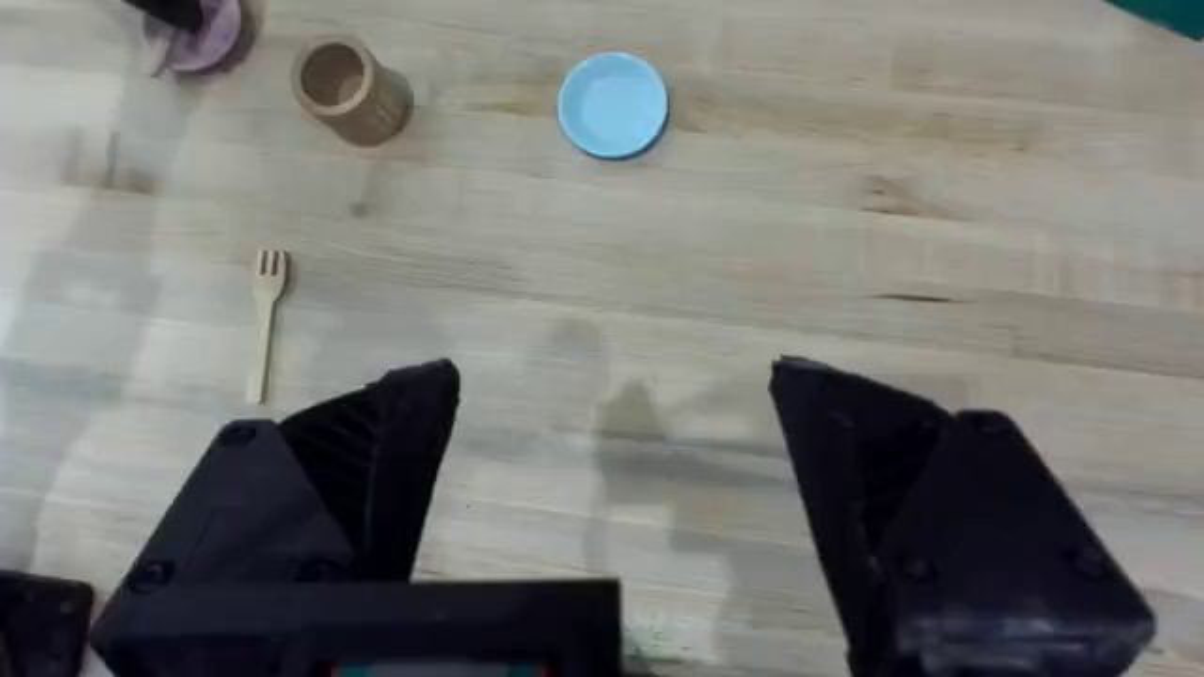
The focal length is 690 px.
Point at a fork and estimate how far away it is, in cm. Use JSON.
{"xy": [264, 324], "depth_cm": 50.6}
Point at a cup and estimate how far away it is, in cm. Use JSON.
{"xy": [348, 85], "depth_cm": 49.6}
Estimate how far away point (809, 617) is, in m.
0.462
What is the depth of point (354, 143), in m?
0.510
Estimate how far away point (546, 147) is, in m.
0.507
